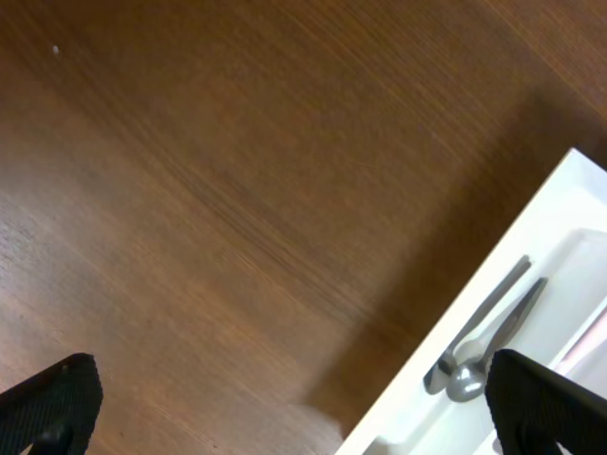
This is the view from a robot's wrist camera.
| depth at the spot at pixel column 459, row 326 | 0.310 metres. |
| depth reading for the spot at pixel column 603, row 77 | 0.332 metres. |
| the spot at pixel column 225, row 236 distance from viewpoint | 0.353 metres. |
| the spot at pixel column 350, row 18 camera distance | 0.329 metres. |
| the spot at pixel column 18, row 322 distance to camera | 0.365 metres. |
